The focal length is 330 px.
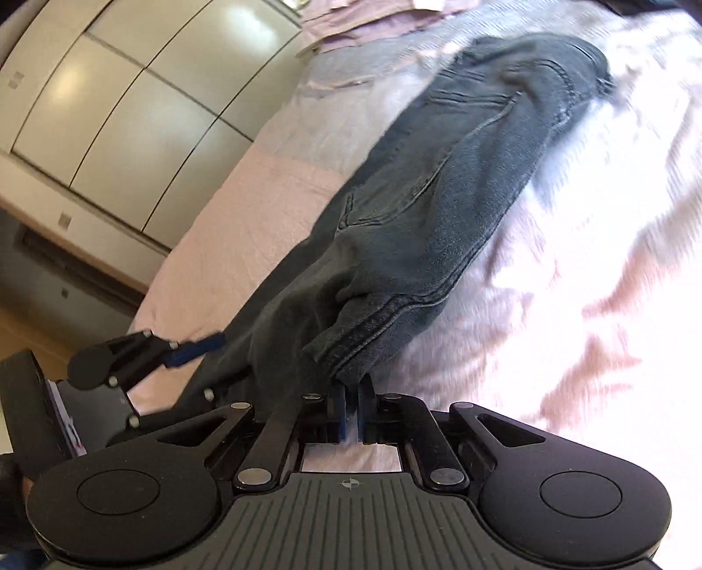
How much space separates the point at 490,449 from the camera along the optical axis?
0.203 ft

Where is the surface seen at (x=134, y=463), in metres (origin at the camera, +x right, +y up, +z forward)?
(-0.048, -0.035, 0.052)

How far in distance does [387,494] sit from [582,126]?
275 mm

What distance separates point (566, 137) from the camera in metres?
0.19

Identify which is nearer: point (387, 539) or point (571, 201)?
point (387, 539)

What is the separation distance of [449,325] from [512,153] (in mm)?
120

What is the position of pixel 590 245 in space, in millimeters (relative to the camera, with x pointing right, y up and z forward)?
(142, 35, 157)

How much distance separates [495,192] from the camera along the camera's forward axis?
0.17m

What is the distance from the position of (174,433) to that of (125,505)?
2.8 centimetres

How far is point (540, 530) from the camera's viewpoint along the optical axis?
0.126 feet

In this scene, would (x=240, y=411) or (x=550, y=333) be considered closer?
(x=240, y=411)

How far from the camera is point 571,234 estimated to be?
0.551 ft

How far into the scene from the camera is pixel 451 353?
190 mm

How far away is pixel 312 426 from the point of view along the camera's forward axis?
0.09 m

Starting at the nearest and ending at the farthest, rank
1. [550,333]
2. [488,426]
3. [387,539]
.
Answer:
[387,539]
[488,426]
[550,333]

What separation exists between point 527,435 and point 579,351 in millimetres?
107

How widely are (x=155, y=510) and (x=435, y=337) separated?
18.1 centimetres

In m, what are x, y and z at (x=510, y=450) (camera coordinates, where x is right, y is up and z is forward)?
(0.034, -0.032, 0.060)

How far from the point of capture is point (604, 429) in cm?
11.4

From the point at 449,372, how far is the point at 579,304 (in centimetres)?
8.7

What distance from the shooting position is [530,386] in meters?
0.15

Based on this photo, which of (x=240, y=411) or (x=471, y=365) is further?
(x=471, y=365)

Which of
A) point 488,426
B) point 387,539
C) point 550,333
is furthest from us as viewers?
point 550,333
